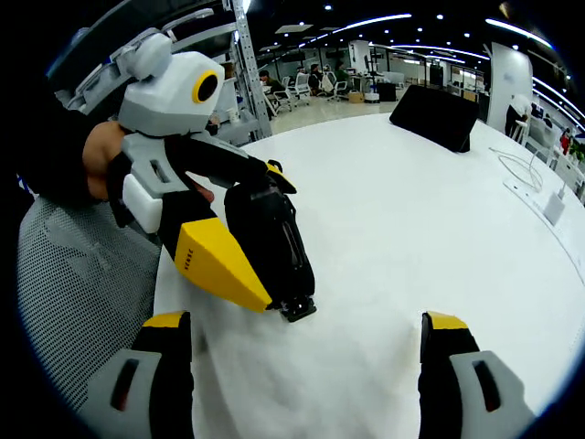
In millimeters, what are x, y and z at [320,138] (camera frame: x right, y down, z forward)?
(43, -192, 400)

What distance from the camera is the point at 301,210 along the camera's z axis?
23.4 centimetres

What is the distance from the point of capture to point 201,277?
8.2 cm

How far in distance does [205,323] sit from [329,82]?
508.9cm

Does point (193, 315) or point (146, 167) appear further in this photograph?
point (193, 315)

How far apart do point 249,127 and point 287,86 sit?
3.89 meters

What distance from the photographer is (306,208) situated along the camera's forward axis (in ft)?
0.77

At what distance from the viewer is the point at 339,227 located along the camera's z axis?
20.5 cm

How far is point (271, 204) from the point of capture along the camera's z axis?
0.12 metres

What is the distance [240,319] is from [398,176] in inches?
10.75

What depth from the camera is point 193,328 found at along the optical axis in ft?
0.47

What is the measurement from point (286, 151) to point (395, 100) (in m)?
5.00

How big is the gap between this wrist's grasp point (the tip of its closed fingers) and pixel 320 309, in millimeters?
24

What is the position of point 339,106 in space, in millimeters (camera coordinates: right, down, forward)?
(807, -2470, 3461)

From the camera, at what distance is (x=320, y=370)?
0.359 ft

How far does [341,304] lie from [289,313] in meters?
0.04

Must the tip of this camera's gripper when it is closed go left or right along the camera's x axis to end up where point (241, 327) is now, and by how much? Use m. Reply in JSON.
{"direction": "left", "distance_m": 0.054}

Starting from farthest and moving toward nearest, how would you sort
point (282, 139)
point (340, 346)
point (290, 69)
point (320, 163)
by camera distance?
1. point (290, 69)
2. point (282, 139)
3. point (320, 163)
4. point (340, 346)

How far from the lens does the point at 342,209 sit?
0.22 m

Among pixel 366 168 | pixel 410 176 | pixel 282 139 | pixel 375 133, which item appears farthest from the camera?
pixel 282 139

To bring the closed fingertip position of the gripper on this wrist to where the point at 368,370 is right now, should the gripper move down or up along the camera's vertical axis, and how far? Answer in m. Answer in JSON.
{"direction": "down", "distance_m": 0.041}

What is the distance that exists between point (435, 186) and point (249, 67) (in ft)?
2.95

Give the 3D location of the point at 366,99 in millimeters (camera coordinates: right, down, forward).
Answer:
(1530, -2909, 3627)

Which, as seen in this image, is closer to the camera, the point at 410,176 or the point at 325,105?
the point at 410,176

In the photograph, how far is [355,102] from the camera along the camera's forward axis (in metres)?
3.69

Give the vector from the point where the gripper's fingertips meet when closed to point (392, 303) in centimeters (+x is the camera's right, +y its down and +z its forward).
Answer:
(7.0, 0.2, 1.1)

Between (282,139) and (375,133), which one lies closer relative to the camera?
(375,133)
